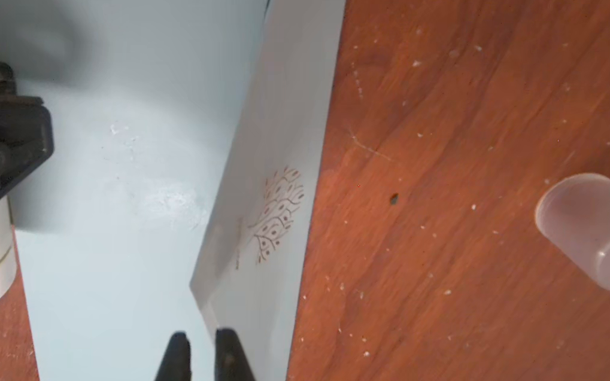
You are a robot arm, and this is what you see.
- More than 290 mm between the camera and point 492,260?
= no
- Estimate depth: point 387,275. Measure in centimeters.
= 17.4
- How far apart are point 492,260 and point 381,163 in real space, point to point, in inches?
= 2.4
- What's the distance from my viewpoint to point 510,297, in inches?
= 7.4
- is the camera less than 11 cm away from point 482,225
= no
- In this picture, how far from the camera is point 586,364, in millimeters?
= 212
